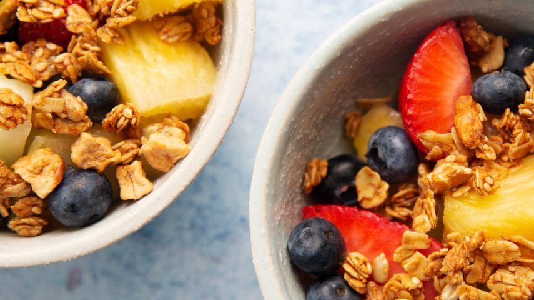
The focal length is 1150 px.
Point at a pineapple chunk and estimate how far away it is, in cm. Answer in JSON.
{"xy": [514, 207], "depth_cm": 24.8}
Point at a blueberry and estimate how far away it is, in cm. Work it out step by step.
Position in the image: (80, 197)
Opposite edges: (51, 215), (108, 181)
Apparent size = √((108 - 51)² + (215 - 181)²) = 66 px
Physical size ≈ 1.5 cm
Distance from the camera = focal length · physical size / apparent size = 1150 · 1.5 / 66 = 26.1 cm
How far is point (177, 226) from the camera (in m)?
0.304
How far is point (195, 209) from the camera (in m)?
0.305
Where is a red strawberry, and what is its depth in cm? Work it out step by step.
Position in the image: (370, 235)
Opposite edges: (306, 207), (437, 292)
Apparent size = √((437 - 306)² + (292 - 207)²) = 156 px
Physical size ≈ 3.5 cm
Distance from the camera = focal length · physical size / apparent size = 1150 · 3.5 / 156 = 25.8 cm
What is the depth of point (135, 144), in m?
0.258
